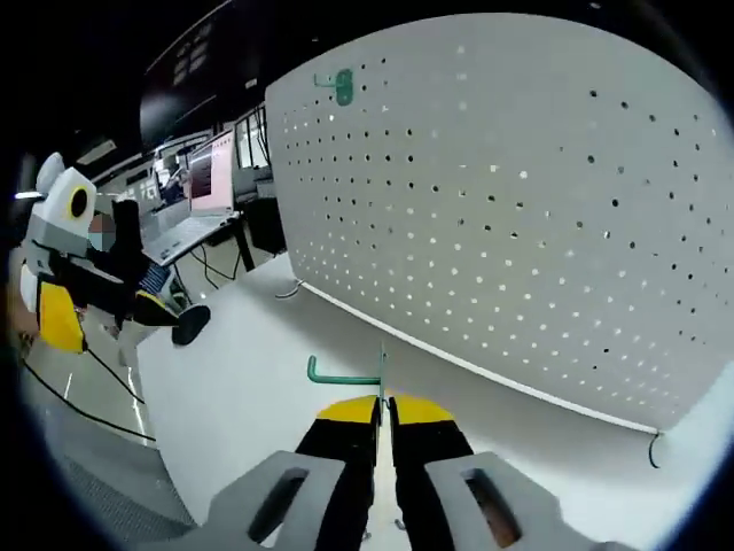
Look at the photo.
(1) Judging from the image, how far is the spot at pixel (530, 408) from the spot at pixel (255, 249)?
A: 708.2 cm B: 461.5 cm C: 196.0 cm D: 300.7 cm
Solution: D
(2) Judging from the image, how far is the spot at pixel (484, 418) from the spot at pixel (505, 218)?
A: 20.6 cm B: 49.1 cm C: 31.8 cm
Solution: A
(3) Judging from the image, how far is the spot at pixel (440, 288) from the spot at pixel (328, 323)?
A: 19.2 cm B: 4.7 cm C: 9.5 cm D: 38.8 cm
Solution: A
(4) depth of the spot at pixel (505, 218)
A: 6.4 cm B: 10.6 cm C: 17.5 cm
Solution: C
